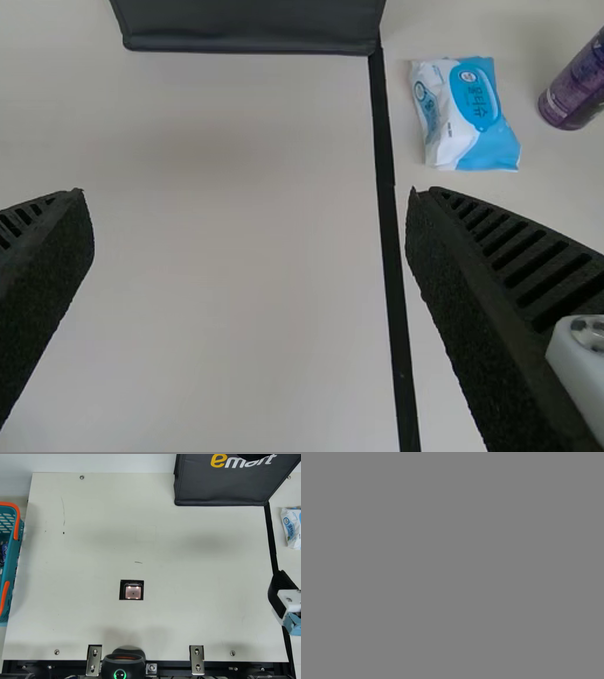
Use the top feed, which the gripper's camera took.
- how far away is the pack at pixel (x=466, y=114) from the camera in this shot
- 0.441 m.
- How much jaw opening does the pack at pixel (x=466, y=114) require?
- 0.081 m.
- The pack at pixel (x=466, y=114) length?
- 0.121 m.
